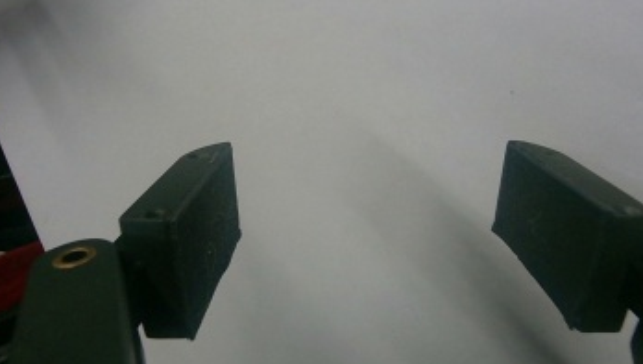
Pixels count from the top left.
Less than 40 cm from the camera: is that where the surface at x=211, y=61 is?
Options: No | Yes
Yes
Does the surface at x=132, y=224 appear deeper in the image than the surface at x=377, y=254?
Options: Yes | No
No
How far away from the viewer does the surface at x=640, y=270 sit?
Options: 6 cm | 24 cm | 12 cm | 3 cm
6 cm
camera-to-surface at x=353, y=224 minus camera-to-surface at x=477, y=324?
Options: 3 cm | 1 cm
3 cm
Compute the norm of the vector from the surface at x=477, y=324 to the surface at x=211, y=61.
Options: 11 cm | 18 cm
18 cm
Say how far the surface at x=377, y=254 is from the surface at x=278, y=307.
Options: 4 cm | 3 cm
4 cm
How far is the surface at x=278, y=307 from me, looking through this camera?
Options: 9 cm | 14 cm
14 cm
